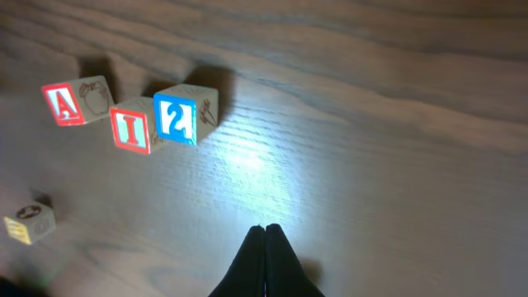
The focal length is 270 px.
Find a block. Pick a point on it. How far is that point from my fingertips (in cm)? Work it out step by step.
Where the fingertips would meet: at (260, 245), depth ≈ 9.5 cm
Block: at (79, 100), depth ≈ 18.5 cm
Forward = object depth − fingertip depth = 18.5 − 9.5 = 9.0 cm
Right of the fingertips ≈ -12.7 cm
Down from the fingertips ≈ -6.8 cm
Total distance = √(forward² + right² + down²) = √(9.0² + (-12.7)² + (-6.8)²) = 17.0 cm
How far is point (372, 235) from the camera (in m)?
0.19
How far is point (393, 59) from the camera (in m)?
0.14
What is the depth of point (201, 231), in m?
0.24
